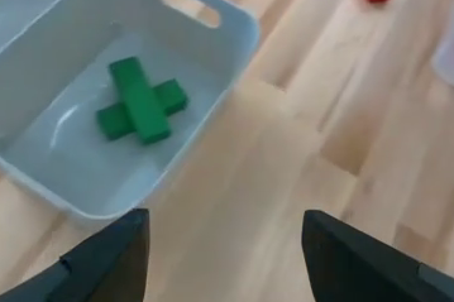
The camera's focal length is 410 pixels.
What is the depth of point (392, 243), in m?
0.322
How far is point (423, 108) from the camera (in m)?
0.385
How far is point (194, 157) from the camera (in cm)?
33.9
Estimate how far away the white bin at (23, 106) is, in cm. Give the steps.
Physical span ~ 14.7 cm
Edges: (37, 19), (190, 144)
Span in pixels = sqrt((190 - 37)**2 + (144 - 19)**2) = 198 px
Distance from the camera = focal length * physical span / span in pixels = 410 * 14.7 / 198 = 30.4 cm
